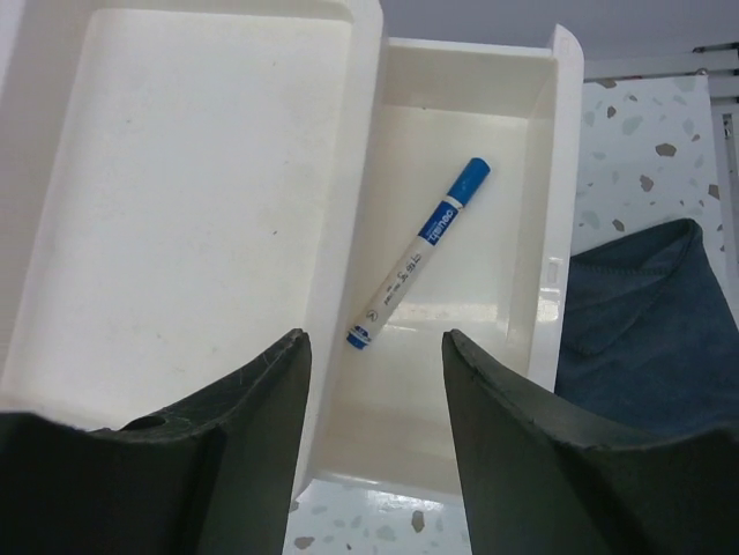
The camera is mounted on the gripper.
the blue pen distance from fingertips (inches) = 6
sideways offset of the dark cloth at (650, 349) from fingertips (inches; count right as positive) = +10
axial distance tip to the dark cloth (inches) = 5
